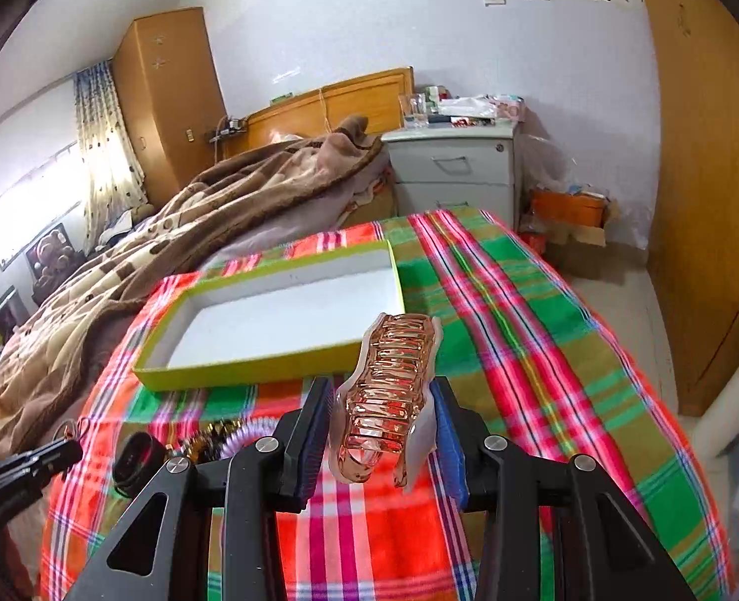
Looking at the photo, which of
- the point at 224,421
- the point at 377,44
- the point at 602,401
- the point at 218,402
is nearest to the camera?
the point at 602,401

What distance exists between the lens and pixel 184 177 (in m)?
1.65

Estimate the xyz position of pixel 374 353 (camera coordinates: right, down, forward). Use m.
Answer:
(0.002, 0.022, 0.128)

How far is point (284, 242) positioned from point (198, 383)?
0.49 meters

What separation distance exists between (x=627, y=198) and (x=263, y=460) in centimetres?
140.3

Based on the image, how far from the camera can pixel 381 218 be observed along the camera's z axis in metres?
0.97

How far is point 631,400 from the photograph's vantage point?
0.15 metres

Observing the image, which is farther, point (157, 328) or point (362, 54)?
point (362, 54)

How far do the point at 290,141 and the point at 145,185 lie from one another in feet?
5.37

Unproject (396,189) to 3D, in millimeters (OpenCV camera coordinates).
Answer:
(87, -362, 950)

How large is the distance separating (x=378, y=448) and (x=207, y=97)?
2.40m

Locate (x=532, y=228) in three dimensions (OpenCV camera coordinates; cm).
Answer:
(56.2, -25.4, 93.9)

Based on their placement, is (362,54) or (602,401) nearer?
(602,401)

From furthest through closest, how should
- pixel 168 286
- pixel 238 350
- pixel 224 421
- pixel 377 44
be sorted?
1. pixel 377 44
2. pixel 168 286
3. pixel 238 350
4. pixel 224 421

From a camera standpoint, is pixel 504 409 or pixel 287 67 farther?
pixel 287 67

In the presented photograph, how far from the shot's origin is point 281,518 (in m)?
0.15

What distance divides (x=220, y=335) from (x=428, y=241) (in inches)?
10.53

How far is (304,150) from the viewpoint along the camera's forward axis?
1.07m

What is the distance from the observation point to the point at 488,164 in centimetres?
75.5

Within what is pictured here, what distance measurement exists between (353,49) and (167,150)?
1314mm

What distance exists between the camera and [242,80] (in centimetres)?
153.4

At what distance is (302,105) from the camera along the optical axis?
1.35m

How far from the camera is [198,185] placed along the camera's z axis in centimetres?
124.2
